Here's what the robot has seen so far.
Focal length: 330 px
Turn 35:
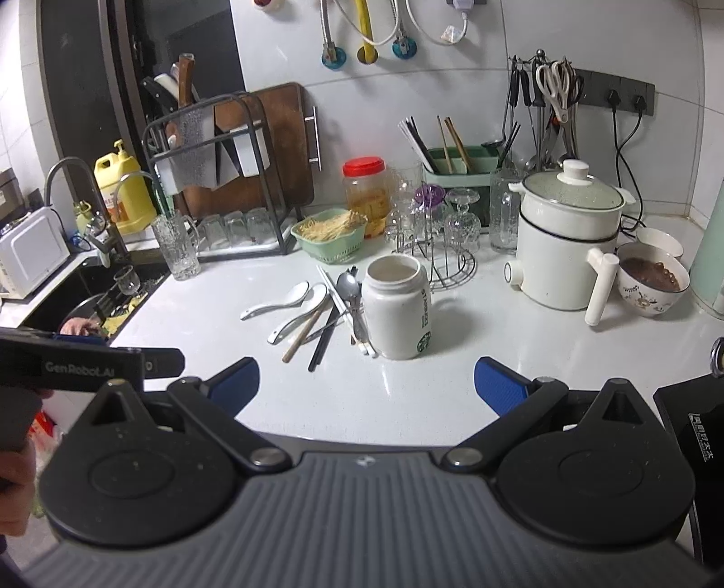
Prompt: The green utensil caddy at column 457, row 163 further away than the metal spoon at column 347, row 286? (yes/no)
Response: yes

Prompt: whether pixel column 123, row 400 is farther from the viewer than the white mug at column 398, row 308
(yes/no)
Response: no

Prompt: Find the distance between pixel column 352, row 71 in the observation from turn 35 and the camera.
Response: around 0.63m

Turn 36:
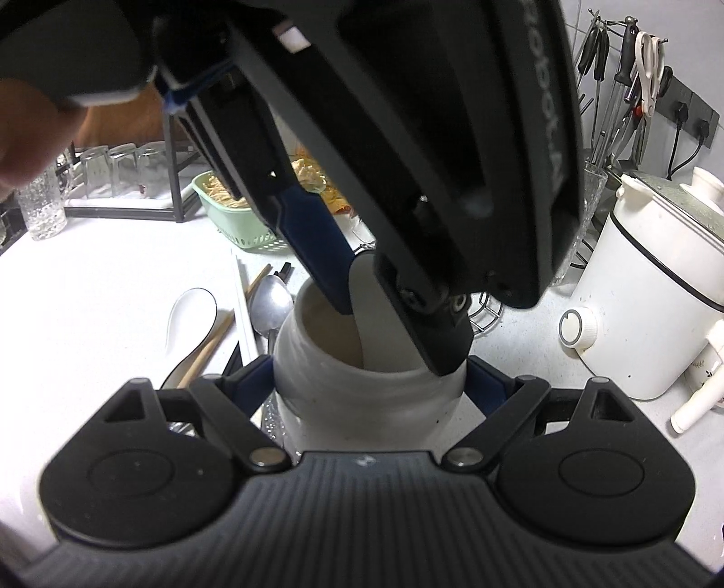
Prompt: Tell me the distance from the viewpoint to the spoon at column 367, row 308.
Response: around 0.13m

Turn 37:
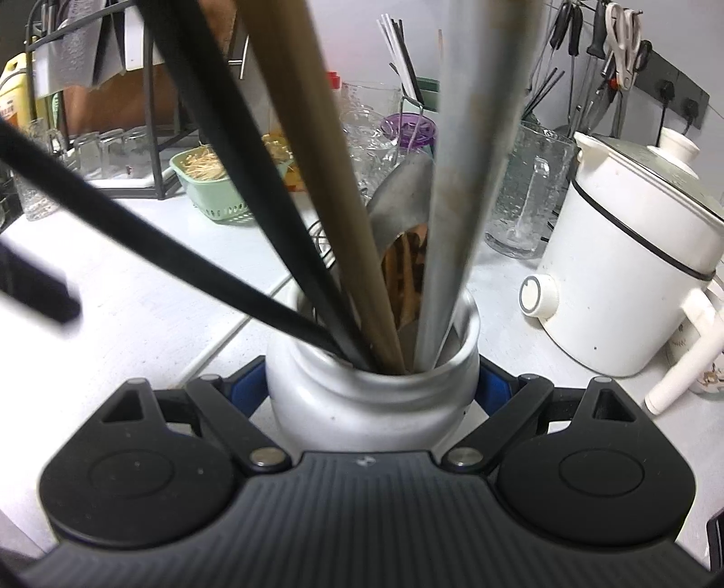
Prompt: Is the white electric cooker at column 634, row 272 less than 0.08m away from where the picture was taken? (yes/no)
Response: no

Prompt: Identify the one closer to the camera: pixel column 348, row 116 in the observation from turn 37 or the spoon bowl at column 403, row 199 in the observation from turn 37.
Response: the spoon bowl at column 403, row 199 in the observation from turn 37

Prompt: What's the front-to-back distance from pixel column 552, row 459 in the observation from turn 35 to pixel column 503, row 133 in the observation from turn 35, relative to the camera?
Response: around 0.57m

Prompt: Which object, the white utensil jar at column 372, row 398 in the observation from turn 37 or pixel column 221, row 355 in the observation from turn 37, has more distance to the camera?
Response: pixel column 221, row 355 in the observation from turn 37

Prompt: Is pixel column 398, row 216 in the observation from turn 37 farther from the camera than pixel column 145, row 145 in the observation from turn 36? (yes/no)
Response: no

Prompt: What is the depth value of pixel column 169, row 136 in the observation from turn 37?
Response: around 0.39m

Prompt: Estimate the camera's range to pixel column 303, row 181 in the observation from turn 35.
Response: around 0.72m

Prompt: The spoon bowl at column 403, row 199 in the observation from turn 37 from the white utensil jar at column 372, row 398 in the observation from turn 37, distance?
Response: around 0.05m

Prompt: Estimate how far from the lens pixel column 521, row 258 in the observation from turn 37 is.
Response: around 0.38m

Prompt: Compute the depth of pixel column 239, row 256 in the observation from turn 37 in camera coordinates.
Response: around 0.32m

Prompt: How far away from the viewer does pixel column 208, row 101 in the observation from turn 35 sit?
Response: around 0.54m

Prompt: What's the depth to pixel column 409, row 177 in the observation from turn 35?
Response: around 0.65m

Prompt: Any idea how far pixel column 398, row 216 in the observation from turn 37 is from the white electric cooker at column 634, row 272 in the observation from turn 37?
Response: around 0.21m

